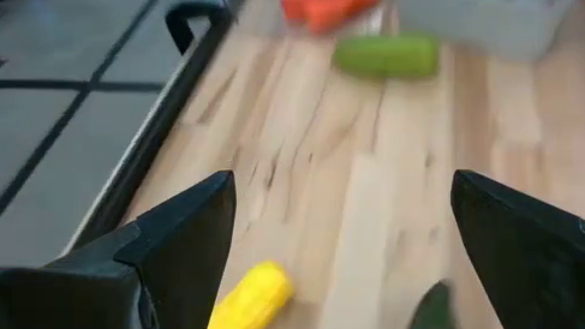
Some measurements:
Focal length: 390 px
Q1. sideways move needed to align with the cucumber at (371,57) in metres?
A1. 0.061 metres right

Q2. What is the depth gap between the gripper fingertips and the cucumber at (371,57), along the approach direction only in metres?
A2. ~0.344 metres

